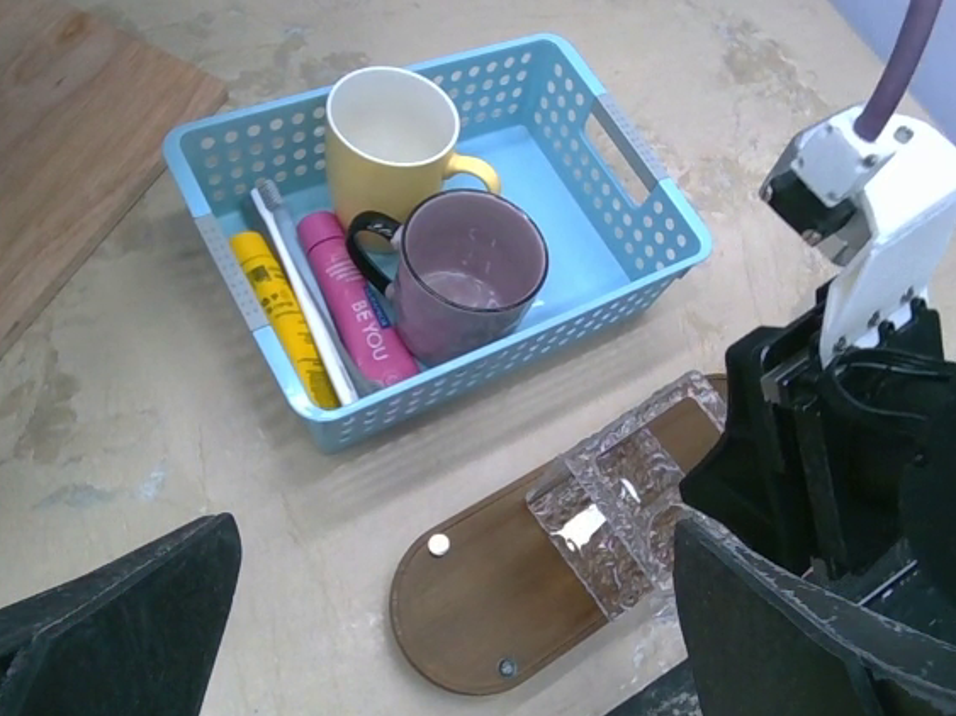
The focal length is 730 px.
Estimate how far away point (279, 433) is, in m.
0.461
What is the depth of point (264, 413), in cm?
46.4
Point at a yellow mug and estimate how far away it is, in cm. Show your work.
Pixel: (393, 119)
Endpoints: (378, 67), (419, 202)
Span in the image = sqrt((419 - 378)**2 + (202 - 67)**2) = 141 px
Real span ~ 8.9 cm
Depth = focal length * real span / span in the image = 730 * 8.9 / 141 = 46.1 cm
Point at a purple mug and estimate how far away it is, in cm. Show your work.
Pixel: (462, 272)
Endpoints: (391, 300), (525, 216)
Span in the image = sqrt((525 - 391)**2 + (300 - 216)**2) = 158 px
Real span ~ 9.9 cm
Depth = focal length * real span / span in the image = 730 * 9.9 / 158 = 45.7 cm
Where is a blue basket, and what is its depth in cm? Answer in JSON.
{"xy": [523, 85], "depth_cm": 55.9}
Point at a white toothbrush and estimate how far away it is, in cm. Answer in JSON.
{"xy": [267, 194], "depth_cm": 48.4}
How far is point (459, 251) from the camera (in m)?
0.475
